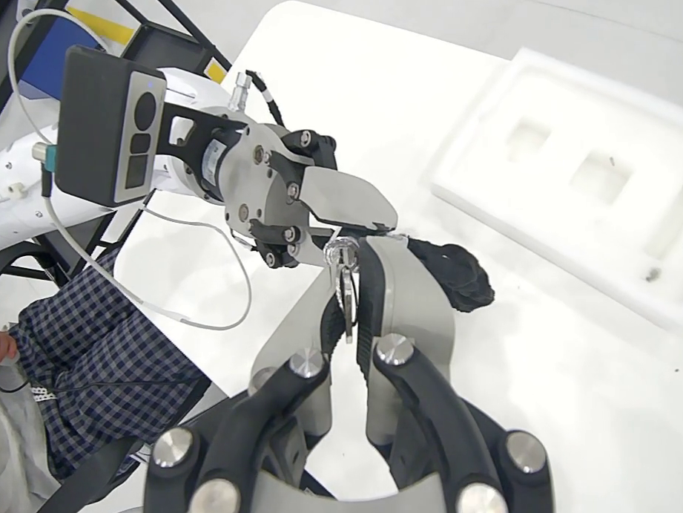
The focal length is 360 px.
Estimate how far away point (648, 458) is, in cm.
34.5
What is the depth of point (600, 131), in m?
0.386
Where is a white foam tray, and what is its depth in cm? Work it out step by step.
Position in the image: (611, 183)
Edge pixels: (555, 263), (651, 96)
Size in pixels = √((651 − 555)² + (263 − 96)²) = 193 px
Physical size ≈ 21.2 cm
Depth = focal length × physical size ÷ size in pixels = 360 × 21.2 ÷ 193 = 39.5 cm
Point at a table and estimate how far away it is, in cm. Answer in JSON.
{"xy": [640, 442], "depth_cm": 35.0}
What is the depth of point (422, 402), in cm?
7.5
